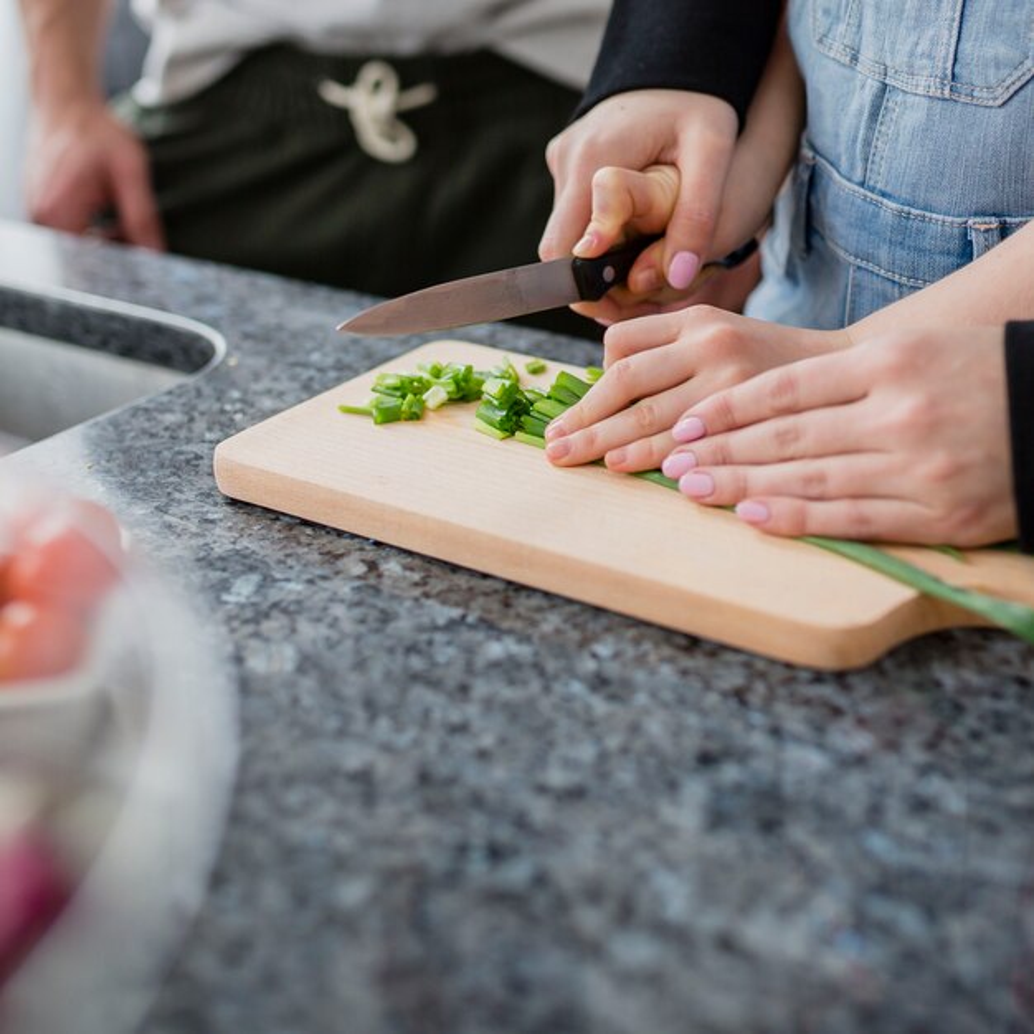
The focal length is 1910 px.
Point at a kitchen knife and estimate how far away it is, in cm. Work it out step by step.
Position in the image: (512, 293)
Edge pixels: (341, 326), (757, 243)
Apparent size = √((757 - 341)² + (326 - 243)²) = 424 px
Physical size ≈ 20.2 cm
Distance = focal length · physical size / apparent size = 1910 · 20.2 / 424 = 91.0 cm
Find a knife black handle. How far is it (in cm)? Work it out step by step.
Position in the image: (626, 258)
Edge pixels: (575, 275), (757, 246)
Apparent size = √((757 - 575)² + (275 - 246)²) = 184 px
Physical size ≈ 9.1 cm
Distance = focal length · physical size / apparent size = 1910 · 9.1 / 184 = 94.5 cm
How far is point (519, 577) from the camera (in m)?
0.799
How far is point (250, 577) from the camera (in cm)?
80.6
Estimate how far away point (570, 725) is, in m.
0.722
